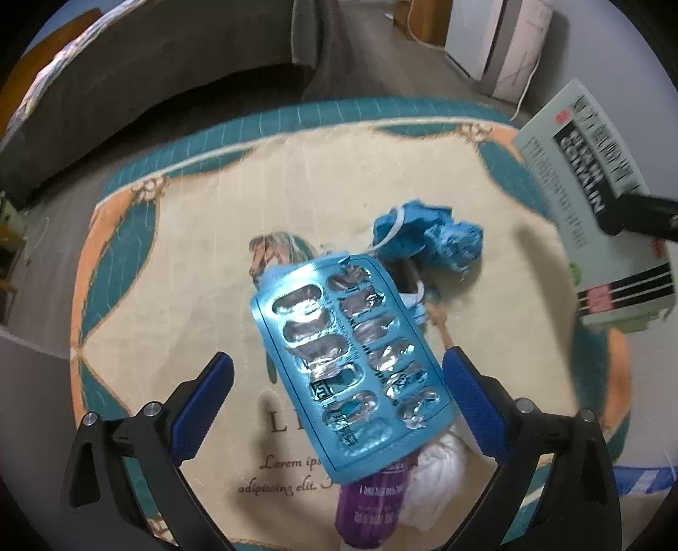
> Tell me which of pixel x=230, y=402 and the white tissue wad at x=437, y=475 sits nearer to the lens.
Of the white tissue wad at x=437, y=475 and pixel x=230, y=402, the one nearer the lens is the white tissue wad at x=437, y=475.
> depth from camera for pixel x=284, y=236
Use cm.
Looking through the camera, pixel x=284, y=236 is about 17.4 cm away.
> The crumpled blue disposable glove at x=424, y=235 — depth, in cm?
From the lens, the crumpled blue disposable glove at x=424, y=235 is about 13.1 cm away.
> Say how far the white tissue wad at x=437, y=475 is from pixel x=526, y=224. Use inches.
As the crow flies, the white tissue wad at x=437, y=475 to pixel x=526, y=224 is 7.5 in.
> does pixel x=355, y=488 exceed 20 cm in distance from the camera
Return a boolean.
false
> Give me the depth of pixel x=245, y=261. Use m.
The z-distance from the camera to pixel x=245, y=261 is 0.168 m.
